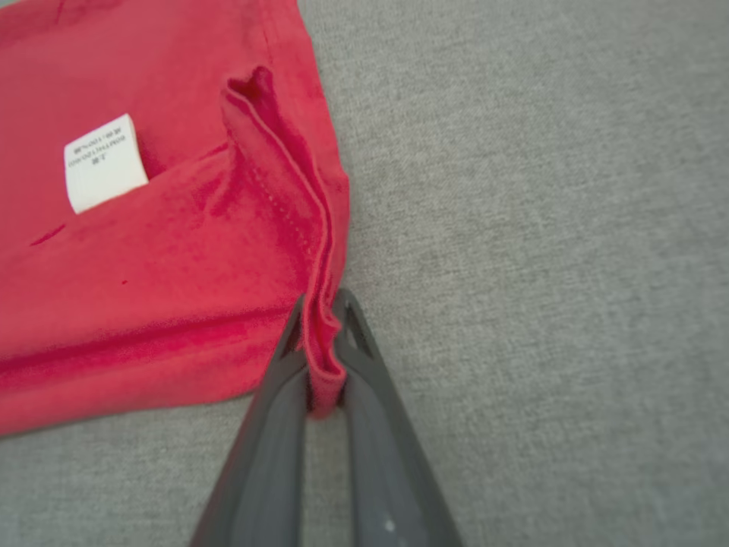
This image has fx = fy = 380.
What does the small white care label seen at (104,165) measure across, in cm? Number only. 2.7
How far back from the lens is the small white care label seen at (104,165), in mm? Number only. 122
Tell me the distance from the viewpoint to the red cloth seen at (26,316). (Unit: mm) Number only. 116
